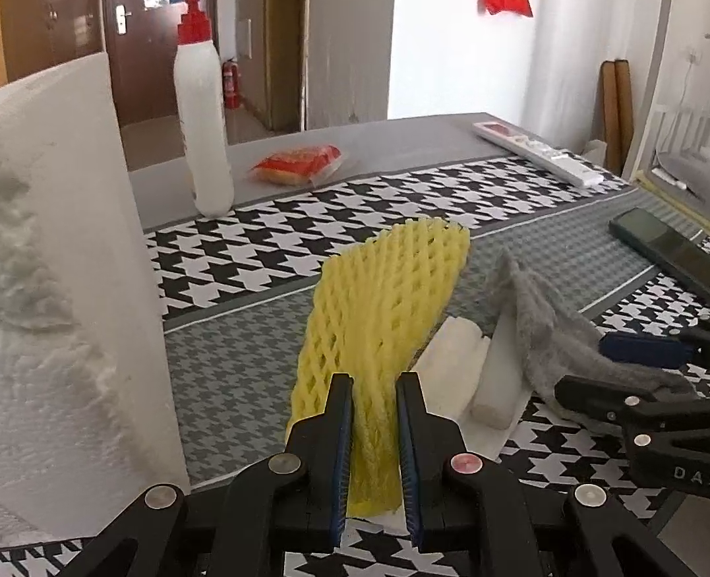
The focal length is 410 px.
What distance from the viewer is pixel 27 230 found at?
0.063 metres

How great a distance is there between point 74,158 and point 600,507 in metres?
0.164

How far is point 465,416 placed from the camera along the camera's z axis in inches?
7.09

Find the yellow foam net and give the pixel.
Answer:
[389,308]

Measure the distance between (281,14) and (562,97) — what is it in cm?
180.2

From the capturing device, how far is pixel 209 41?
257 mm

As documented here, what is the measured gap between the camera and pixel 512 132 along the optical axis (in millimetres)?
491

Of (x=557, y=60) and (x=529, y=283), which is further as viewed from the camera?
(x=557, y=60)

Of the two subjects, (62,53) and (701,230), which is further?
(62,53)

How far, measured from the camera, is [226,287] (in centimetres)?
26.1

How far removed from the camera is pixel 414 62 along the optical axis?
126.9 cm

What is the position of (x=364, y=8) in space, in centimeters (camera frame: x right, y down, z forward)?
(2.6, -103.8, 125.2)

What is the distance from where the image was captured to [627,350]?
193mm

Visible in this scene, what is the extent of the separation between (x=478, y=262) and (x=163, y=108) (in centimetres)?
375.5

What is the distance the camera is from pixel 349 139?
476 mm

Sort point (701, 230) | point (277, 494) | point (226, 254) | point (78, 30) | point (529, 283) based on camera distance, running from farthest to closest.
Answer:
point (78, 30) > point (701, 230) > point (226, 254) > point (529, 283) > point (277, 494)

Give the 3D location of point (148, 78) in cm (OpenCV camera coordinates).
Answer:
(-184.5, -183.5, 290.0)

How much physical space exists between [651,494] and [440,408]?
0.405 feet
